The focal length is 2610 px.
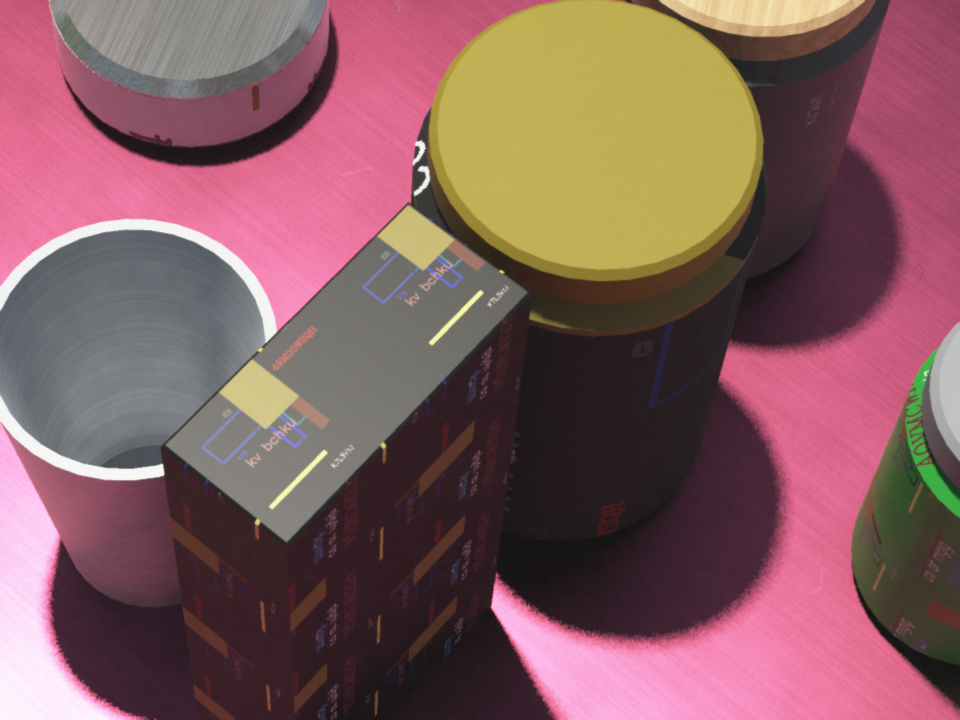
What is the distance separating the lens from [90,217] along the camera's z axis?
0.790m

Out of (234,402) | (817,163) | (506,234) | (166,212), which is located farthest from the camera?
(166,212)

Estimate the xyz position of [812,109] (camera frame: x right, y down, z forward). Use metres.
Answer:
(0.090, -0.068, 0.708)

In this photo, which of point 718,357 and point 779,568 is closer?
point 718,357

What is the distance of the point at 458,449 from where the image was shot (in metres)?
0.607

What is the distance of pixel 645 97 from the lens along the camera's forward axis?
2.098 ft

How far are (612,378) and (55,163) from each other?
0.747 ft

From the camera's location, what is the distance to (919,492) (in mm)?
669

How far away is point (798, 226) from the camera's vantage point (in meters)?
0.772

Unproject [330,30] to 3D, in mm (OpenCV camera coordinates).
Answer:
(-47, -105, 827)

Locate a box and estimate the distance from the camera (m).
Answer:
(351, 485), 0.556 m

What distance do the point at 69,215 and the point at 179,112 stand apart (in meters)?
0.047

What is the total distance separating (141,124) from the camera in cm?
79.1

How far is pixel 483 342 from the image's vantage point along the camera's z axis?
1.874 ft

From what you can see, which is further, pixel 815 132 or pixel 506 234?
pixel 815 132

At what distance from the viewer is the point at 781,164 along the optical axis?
72.8 centimetres

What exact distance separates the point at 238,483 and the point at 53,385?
16.2cm

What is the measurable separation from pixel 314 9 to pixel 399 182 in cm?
5.9
